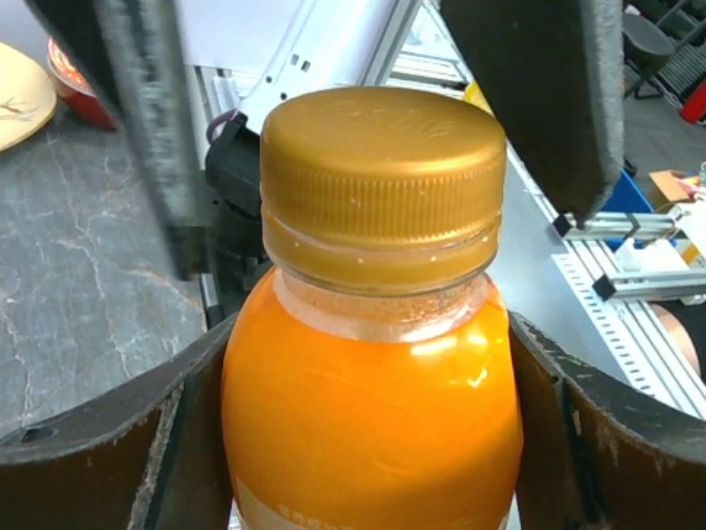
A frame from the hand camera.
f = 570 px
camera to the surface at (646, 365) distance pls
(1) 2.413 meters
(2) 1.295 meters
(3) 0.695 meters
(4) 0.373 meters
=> 3
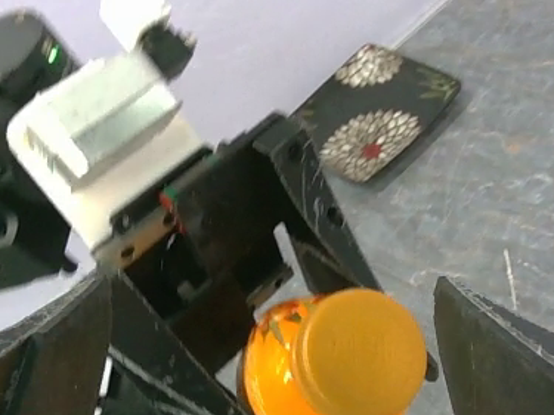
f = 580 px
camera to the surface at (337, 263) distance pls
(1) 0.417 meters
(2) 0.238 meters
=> 2
